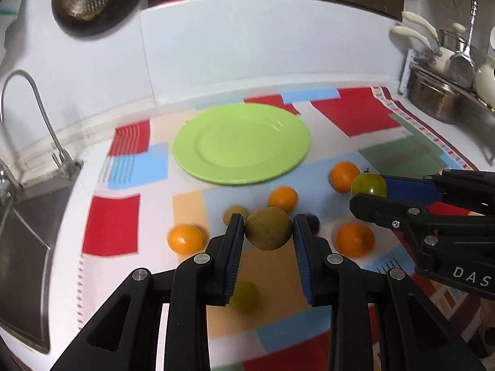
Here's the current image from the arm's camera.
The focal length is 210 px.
The green plate at (x=240, y=143) is the target; the vertical direction the brownish speckled fruit at (x=269, y=228) needs to travel in the image is up.
the depth move for the brownish speckled fruit at (x=269, y=228) to reach the green plate at (x=240, y=143), relative to the camera, is farther
